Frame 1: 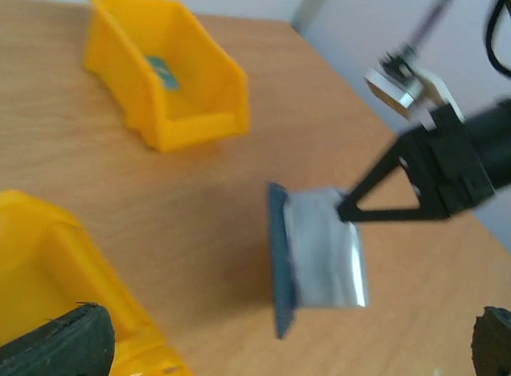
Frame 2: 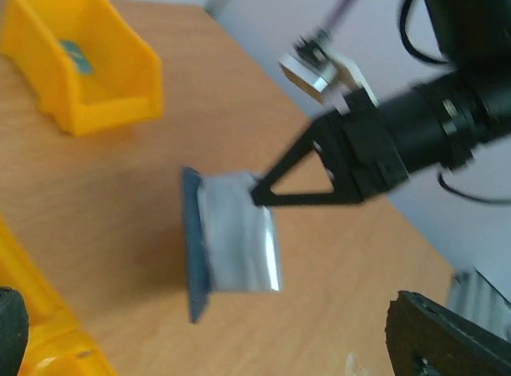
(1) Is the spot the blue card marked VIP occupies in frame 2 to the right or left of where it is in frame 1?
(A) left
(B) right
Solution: (A)
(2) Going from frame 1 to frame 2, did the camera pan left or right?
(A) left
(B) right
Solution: (B)
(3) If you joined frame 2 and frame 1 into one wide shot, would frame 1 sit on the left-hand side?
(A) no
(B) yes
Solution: (B)
